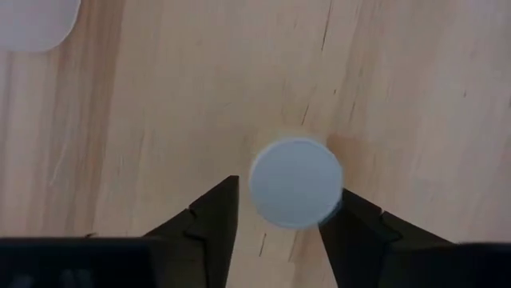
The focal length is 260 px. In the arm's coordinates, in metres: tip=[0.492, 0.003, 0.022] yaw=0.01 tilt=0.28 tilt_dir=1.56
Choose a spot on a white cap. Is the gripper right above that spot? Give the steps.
White cap: pixel (295, 183)
Spot straight below the gripper: (281, 191)
Error right in the image ≈ 0.001 m
Error up in the image ≈ 0.011 m
Image right, in the arm's axes = (cos(yaw), sin(yaw)) = (cos(0.01), sin(0.01)) = (1.000, 0.010)
Image up, in the arm's axes = (-sin(yaw), cos(yaw)) = (-0.010, 1.000)
Move = error right × image right + error up × image up = 0.001 × (1.000, 0.010) + 0.011 × (-0.010, 1.000) = (0.001, 0.011) m
Goal = tip + move = (0.492, 0.003) + (0.001, 0.011) = (0.493, 0.014) m
Length of the move = √(0.001² + 0.011²) = 0.011 m
Lined up (within 0.02 m)? 0.011 < 0.02, so yes
